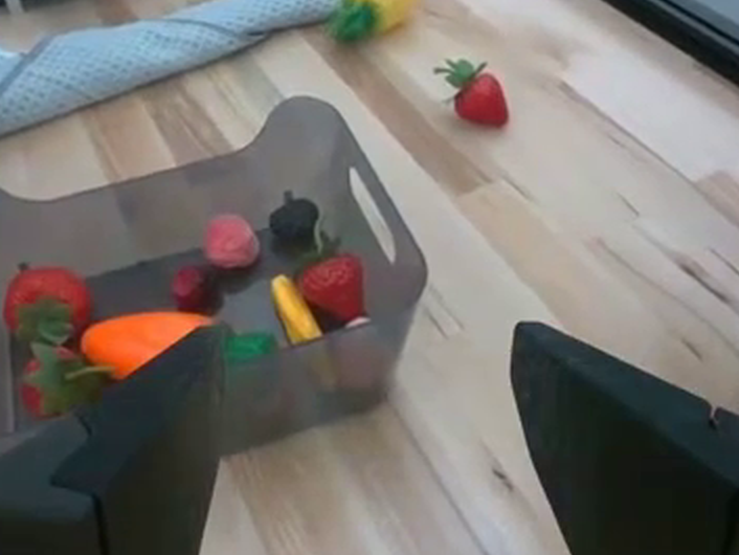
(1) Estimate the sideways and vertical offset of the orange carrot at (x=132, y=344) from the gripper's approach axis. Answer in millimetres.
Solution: 86 mm left and 95 mm down.
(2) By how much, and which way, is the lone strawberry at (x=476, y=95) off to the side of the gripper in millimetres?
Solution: 95 mm right.
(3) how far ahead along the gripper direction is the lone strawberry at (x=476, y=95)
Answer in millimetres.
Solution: 330 mm.
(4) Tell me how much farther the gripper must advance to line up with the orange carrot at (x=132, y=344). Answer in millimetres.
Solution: 165 mm.
